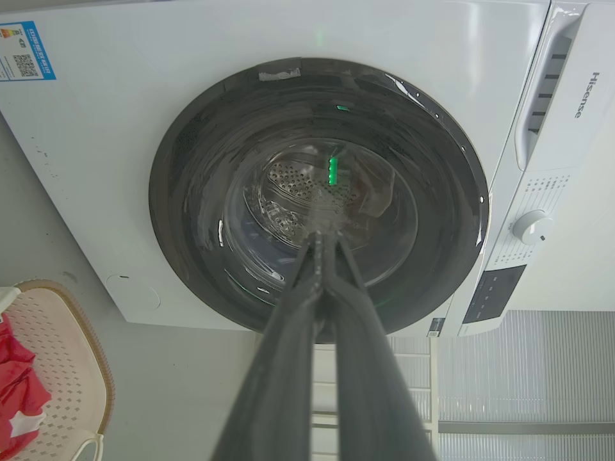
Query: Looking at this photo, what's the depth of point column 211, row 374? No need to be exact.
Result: 124 cm.
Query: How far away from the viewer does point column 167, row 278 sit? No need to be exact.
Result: It's about 66 cm away.
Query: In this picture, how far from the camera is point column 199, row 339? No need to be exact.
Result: The depth is 115 cm.
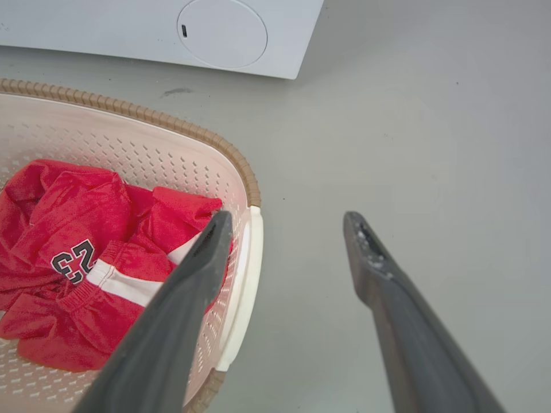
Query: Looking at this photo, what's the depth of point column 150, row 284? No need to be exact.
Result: 28 cm.
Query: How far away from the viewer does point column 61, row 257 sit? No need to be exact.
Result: It's about 28 cm away.
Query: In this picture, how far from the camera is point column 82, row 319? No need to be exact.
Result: The depth is 27 cm.
